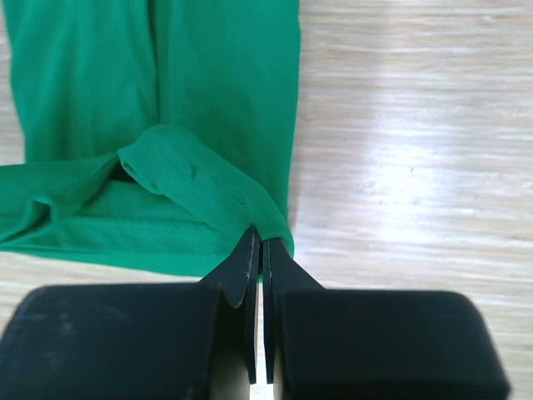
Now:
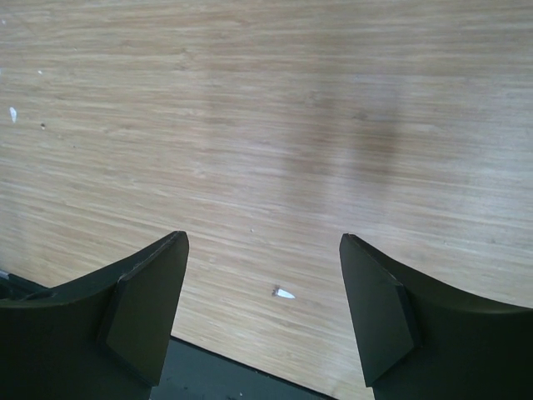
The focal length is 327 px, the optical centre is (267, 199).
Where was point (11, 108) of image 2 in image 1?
out of view
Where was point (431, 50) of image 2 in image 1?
[473, 152]
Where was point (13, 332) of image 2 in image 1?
on the gripper
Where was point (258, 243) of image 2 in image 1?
hidden
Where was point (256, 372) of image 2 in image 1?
out of view
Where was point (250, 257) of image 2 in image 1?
hidden
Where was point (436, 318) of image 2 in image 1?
on the gripper
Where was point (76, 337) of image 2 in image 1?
on the gripper
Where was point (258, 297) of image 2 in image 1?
hidden
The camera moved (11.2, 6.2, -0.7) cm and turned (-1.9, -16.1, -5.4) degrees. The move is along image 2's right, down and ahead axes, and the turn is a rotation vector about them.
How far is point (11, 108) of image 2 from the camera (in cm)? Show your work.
Same point in image 1: out of view, so can't triangulate
Estimated depth ≈ 34.8 cm
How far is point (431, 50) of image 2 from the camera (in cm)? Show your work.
Same point in image 1: (473, 152)
Lens distortion: small
Without the rotation = (473, 152) rotated by (1.9, 16.1, 5.4) degrees = (641, 157)
Parallax in x = 641 - 431 = 210 px
Pixels from centre = 641 - 267 = 374 px
Depth = (focal length × move right - pixels from centre × move ahead) / parallax = (327 × 11.2 - 374 × (-0.7)) / 210 = (3662.4 - (-261.8)) / 210 = 3924.2 / 210 = 18.7 cm
